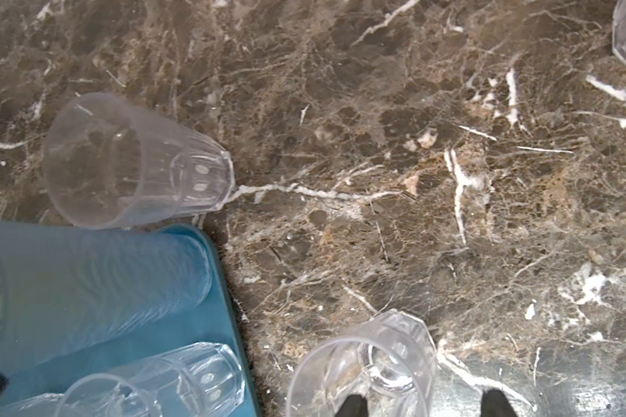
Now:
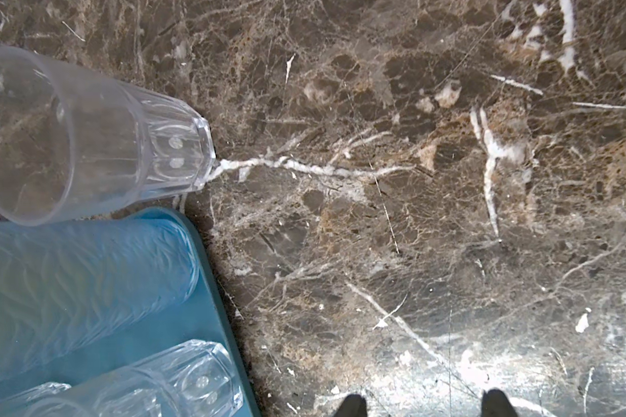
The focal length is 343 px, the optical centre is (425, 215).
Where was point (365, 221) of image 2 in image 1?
[361, 235]
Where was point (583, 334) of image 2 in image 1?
[531, 320]
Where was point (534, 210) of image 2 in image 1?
[492, 224]
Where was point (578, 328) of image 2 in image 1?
[527, 316]
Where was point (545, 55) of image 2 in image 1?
[497, 113]
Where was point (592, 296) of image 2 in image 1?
[536, 290]
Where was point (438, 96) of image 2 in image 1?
[420, 140]
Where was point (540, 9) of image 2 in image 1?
[493, 82]
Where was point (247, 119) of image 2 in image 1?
[265, 153]
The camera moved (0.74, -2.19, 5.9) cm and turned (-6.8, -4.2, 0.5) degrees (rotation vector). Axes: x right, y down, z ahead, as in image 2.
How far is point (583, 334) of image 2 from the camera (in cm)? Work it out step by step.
In image 1: (531, 320)
Lens distortion: small, but non-square pixels can throw off triangulation
Depth by eye ≈ 19.8 cm
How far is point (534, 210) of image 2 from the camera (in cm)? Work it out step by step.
In image 1: (492, 224)
Lens distortion: small
With the camera's turn undone = (492, 224) rotated by (6.8, 4.2, -0.5) degrees = (519, 182)
Parallax in y = 182 − 210 = -28 px
Pixels from centre = 182 − 215 = -33 px
Depth = (focal length × move down − pixels from centre × move ahead) / parallax = (343 × (-2.19) − (-33) × 5.9) / (-28) = (-751.17 − (-194.7)) / (-28) = -556.47 / (-28) = 19.9 cm
